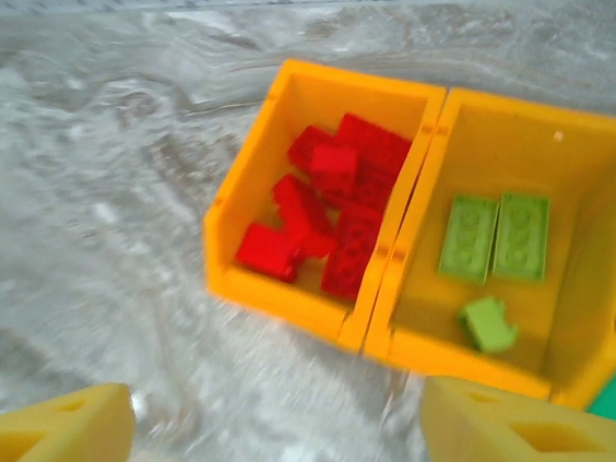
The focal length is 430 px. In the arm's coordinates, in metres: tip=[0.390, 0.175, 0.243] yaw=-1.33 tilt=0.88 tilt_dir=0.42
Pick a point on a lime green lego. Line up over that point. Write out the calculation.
Lime green lego: at (482, 316)
Where the gripper would land: (348, 418)
Gap right in the picture ~ 0.092 m
Gap up in the picture ~ 0.056 m
Picture right, in the arm's axes = (cos(yaw), sin(yaw)) = (cos(-1.33), sin(-1.33)) = (0.238, -0.971)
Picture up, in the arm's axes = (-sin(yaw), cos(yaw)) = (0.971, 0.238)
Move = gap right * picture right + gap up * picture up = 0.092 * (0.238, -0.971) + 0.056 * (0.971, 0.238) = (0.076, -0.076) m
Goal = tip + move = (0.390, 0.175) + (0.076, -0.076) = (0.466, 0.099) m
Distance to move = sqrt(0.076**2 + (-0.076)**2) = 0.107 m
Lined up before the move (within 0.02 m)? 0.107 >= 0.02, so no
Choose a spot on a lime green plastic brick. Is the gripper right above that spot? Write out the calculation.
Lime green plastic brick: at (464, 260)
Where the gripper would land: (348, 418)
Gap right in the picture ~ 0.093 m
Gap up in the picture ~ 0.101 m
Picture right, in the arm's axes = (cos(yaw), sin(yaw)) = (cos(-1.33), sin(-1.33)) = (0.238, -0.971)
Picture up, in the arm's axes = (-sin(yaw), cos(yaw)) = (0.971, 0.238)
Move = gap right * picture right + gap up * picture up = 0.093 * (0.238, -0.971) + 0.101 * (0.971, 0.238) = (0.120, -0.066) m
Goal = tip + move = (0.390, 0.175) + (0.120, -0.066) = (0.510, 0.109) m
Distance to move = sqrt(0.120**2 + (-0.066)**2) = 0.137 m
Lined up (within 0.02 m)? 0.137 >= 0.02, so no
